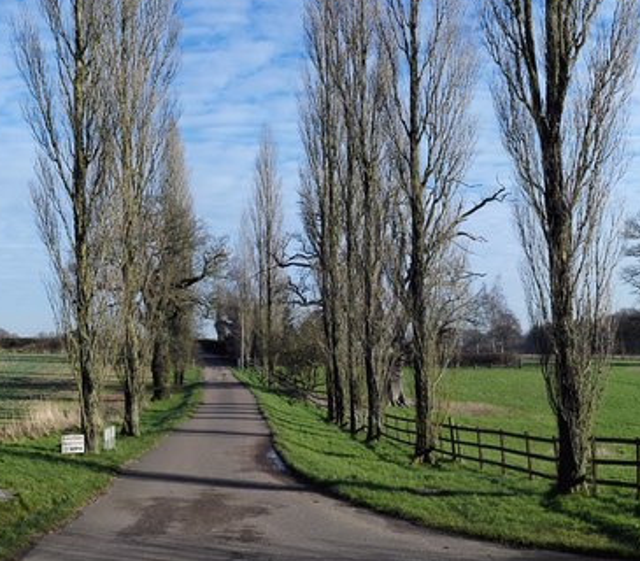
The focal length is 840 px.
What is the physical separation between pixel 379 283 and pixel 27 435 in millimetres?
9002

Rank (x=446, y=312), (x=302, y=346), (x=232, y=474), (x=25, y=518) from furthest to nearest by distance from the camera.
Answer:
(x=302, y=346), (x=446, y=312), (x=232, y=474), (x=25, y=518)

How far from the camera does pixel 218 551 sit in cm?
917

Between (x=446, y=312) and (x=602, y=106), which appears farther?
(x=446, y=312)

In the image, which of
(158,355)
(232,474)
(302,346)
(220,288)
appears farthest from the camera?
(220,288)

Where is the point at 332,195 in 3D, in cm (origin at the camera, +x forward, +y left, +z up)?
(2522, -37, 258)

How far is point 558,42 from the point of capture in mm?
11909

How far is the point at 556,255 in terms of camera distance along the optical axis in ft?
39.0

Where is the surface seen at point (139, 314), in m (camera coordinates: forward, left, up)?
(22.61, 4.84, -0.89)

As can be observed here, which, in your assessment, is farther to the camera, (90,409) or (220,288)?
(220,288)

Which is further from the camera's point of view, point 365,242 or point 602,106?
point 365,242

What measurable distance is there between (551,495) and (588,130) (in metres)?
5.14

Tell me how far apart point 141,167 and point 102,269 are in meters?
5.20

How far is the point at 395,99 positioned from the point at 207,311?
34.0m

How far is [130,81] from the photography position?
20807 mm

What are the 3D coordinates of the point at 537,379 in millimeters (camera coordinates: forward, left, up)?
(53184, -13538, -6097)

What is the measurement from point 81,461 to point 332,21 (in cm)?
1314

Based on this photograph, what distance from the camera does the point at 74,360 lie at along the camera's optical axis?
1668 cm

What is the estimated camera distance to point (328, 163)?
82.2 ft

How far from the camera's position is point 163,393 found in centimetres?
3938

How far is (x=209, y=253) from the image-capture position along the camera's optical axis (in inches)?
1644

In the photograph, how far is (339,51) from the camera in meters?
22.2

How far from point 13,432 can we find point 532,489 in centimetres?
1201
